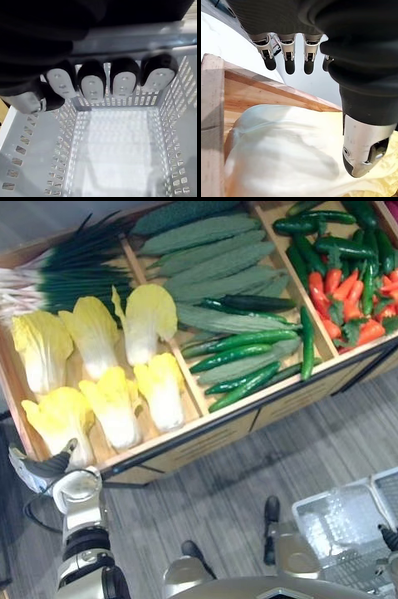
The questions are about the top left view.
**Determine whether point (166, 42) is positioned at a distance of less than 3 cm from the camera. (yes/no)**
no

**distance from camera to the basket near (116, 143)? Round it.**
approx. 35 cm

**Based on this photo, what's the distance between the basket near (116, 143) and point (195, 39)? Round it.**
approx. 31 cm

